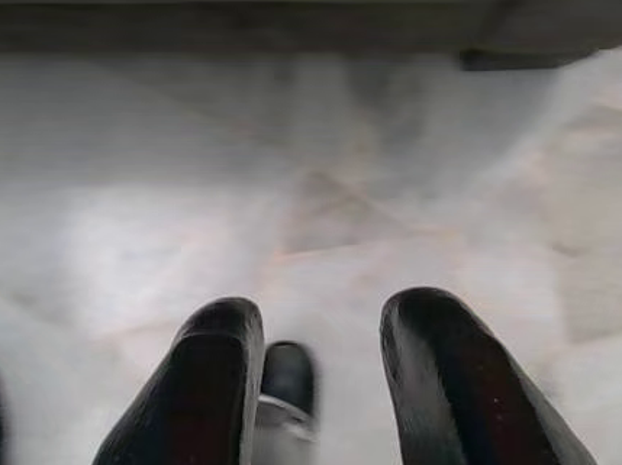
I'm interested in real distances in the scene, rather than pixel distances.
The direct distance between pixel column 589, row 277 and pixel column 600, row 358 works out to 8.9 cm.
The direct distance between pixel column 292, row 252 and pixel column 621, row 374 works out to 38.1 cm.
The direct distance between pixel column 286, row 252 and pixel column 171, row 284 works out to 12.9 cm.
In camera coordinates, pixel column 600, row 358 has a depth of 65.1 cm.
